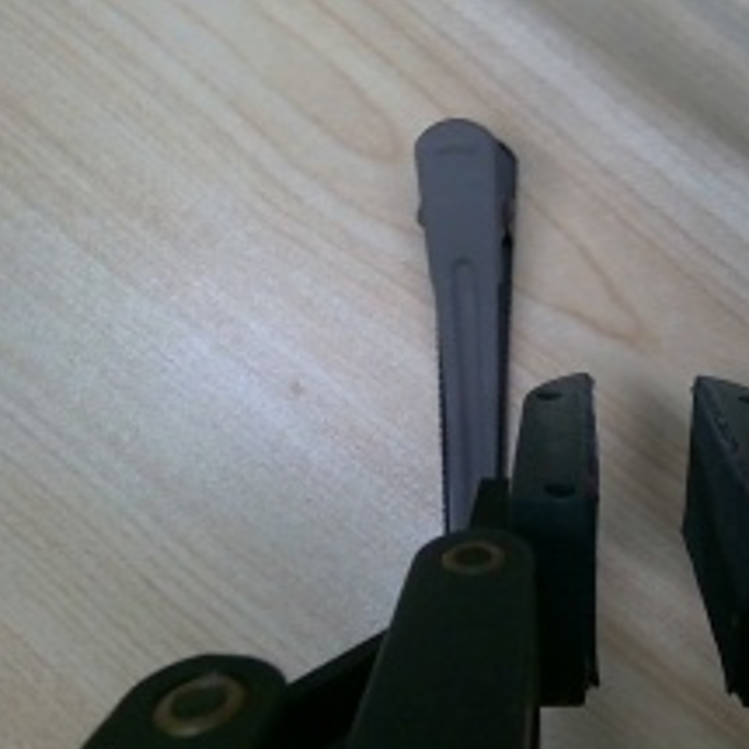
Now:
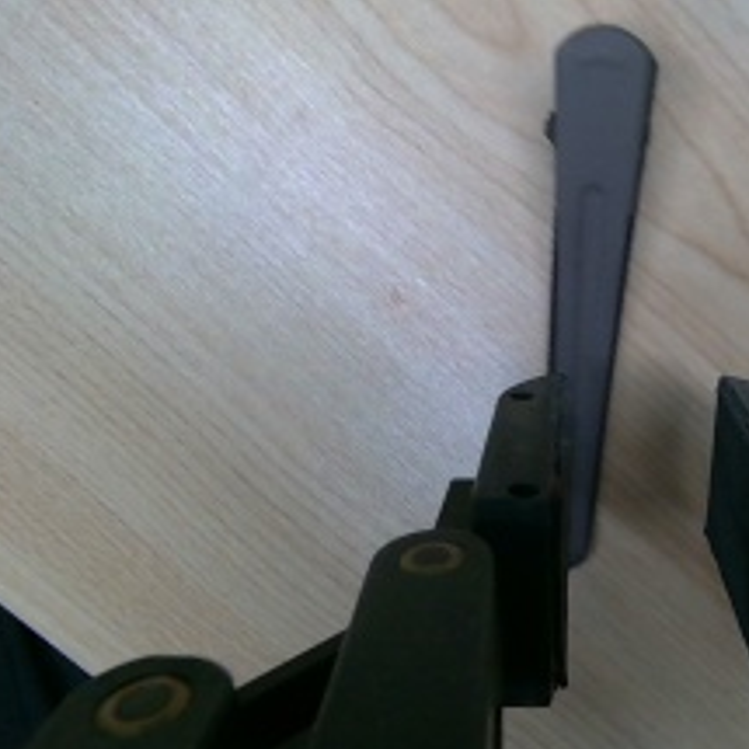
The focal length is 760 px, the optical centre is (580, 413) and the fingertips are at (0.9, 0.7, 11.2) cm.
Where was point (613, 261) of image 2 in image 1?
[490, 328]
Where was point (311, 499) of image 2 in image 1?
[216, 600]
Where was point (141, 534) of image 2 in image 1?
[44, 657]
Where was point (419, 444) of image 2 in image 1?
[324, 530]
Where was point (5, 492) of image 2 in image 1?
out of view
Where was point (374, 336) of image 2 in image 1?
[275, 426]
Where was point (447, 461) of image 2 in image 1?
[355, 545]
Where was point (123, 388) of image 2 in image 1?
[34, 502]
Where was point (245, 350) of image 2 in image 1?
[154, 452]
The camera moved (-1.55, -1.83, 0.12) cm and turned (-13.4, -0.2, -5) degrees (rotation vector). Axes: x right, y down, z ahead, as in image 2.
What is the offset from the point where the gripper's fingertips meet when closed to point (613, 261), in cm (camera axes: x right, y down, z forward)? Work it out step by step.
In image 1: (490, 328)
Lens distortion: small
Without the rotation = (490, 328) rotated by (13.4, 0.2, 5) degrees = (504, 132)
Disparity in y = 132 - 261 = -129 px
Pixels from centre = 132 - 413 = -281 px
Depth = (focal length * move down - pixels from centre * move ahead) / disparity = (760 * (-1.83) - (-281) * 0.12) / (-129) = (-1390.8 - (-33.72)) / (-129) = -1357.08 / (-129) = 10.5 cm
Right of the camera = (x - centre x) * depth / focal length = (613 - 580) * 10.5 / 760 = 0.5 cm
Down from the camera = (y - centre y) * depth / focal length = (261 - 413) * 10.5 / 760 = -2.1 cm
From the fingertips = (right, down, depth) - fingertips = (0.5, -2.1, 10.5) - (0.9, 0.7, 11.2) = (-0.4, -2.8, -0.7) cm
If I closed now, would that point be between the fingertips? no
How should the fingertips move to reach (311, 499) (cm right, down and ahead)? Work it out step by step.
In image 1: (216, 600)
Lens distortion: small
Without the rotation = (216, 600) rotated by (13.4, 0.2, 5) degrees = (221, 388)
Disparity in y = 388 - 499 = -111 px
Pixels from centre = 388 - 413 = -25 px
Depth = (focal length * move down - pixels from centre * move ahead) / disparity = (760 * (-1.83) - (-25) * 0.12) / (-111) = (-1390.8 - (-3)) / (-111) = -1387.8 / (-111) = 12.5 cm
Right of the camera = (x - centre x) * depth / focal length = (311 - 580) * 12.5 / 760 = -4.4 cm
Down from the camera = (y - centre y) * depth / focal length = (499 - 413) * 12.5 / 760 = 1.4 cm
From the fingertips = (right, down, depth) - fingertips = (-4.4, 1.4, 12.5) - (0.9, 0.7, 11.2) = (-5.3, 0.7, 1.3) cm
If I closed now, would that point be between the fingertips? no
